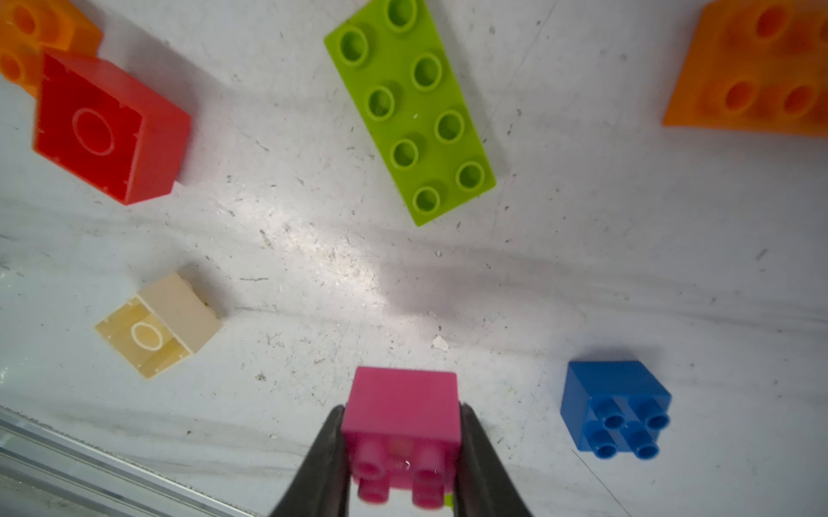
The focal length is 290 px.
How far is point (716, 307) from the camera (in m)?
0.12
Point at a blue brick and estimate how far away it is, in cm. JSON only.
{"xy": [616, 401], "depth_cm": 11.7}
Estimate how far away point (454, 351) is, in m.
0.14
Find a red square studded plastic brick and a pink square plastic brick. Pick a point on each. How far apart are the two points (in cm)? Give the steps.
Red square studded plastic brick: at (110, 130), depth ≈ 9.1 cm
Pink square plastic brick: at (401, 421), depth ≈ 7.7 cm
Difference across the image ≈ 12.0 cm
Depth difference = 9.1 - 7.7 = 1.4 cm
Total distance = sqrt(difference across the image^2 + depth difference^2) = sqrt(12.0^2 + 1.4^2) = 12.1 cm
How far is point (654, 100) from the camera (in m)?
0.10
